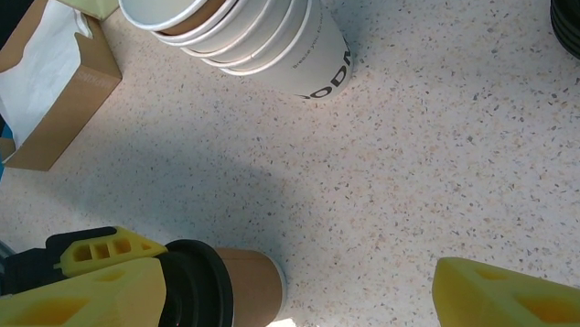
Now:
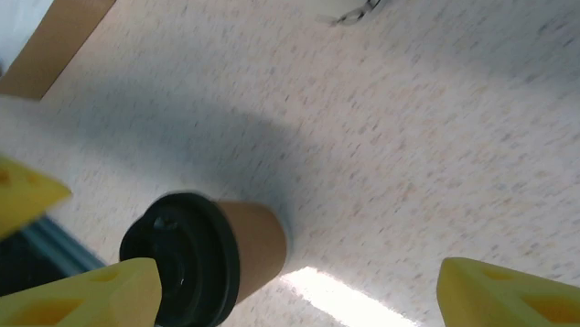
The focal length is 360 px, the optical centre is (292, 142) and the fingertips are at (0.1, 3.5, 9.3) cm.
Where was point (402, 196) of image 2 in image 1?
[375, 246]
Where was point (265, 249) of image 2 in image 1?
[259, 298]
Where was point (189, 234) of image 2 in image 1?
[189, 276]
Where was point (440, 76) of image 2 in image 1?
[399, 138]
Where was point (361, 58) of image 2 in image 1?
[333, 125]
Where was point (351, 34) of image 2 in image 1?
[323, 105]
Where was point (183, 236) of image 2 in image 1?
[184, 278]
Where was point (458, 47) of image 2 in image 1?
[413, 112]
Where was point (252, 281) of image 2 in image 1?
out of view
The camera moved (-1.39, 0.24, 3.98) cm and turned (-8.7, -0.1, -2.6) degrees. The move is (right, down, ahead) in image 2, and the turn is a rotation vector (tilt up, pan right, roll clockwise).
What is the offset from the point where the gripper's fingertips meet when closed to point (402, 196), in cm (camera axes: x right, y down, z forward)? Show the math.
Match in image 1: (375, 246)
Lens distortion: small
Without the rotation = (375, 246) rotated by (8.7, 0.1, 2.6) degrees = (370, 192)
Disparity in x = 370 − 402 = -32 px
Pixels from centre = 370 − 292 = 78 px
Depth = (focal length × move right − pixels from centre × move ahead) / disparity = (360 × (-1.39) − 78 × 3.98) / (-32) = (-500.4 − 310.44) / (-32) = -810.84 / (-32) = 25.3 cm
Right of the camera = (x − centre x) × depth / focal length = (402 − 292) × 25.3 / 360 = 7.7 cm
Down from the camera = (y − centre y) × depth / focal length = (196 − 142) × 25.3 / 360 = 3.8 cm
Offset = (right, down, depth) − fingertips = (7.7, 3.8, 25.3) − (0.1, 3.5, 9.3) = (7.6, 0.3, 16.0) cm
If I closed now, would that point be between the fingertips? no
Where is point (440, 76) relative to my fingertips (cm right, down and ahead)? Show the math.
Match in image 1: (399, 138)
Lens distortion: small
Without the rotation = (399, 138) rotated by (8.7, 0.1, 2.6) degrees = (402, 88)
Disparity in x = 402 − 440 = -38 px
Pixels from centre = 402 − 292 = 110 px
Depth = (focal length × move right − pixels from centre × move ahead) / disparity = (360 × (-1.39) − 110 × 3.98) / (-38) = (-500.4 − 437.8) / (-38) = -938.2 / (-38) = 24.7 cm
Right of the camera = (x − centre x) × depth / focal length = (440 − 292) × 24.7 / 360 = 10.2 cm
Down from the camera = (y − centre y) × depth / focal length = (76 − 142) × 24.7 / 360 = -4.5 cm
Offset = (right, down, depth) − fingertips = (10.2, -4.5, 24.7) − (0.1, 3.5, 9.3) = (10.1, -8.0, 15.4) cm
If I closed now, would that point be between the fingertips? no
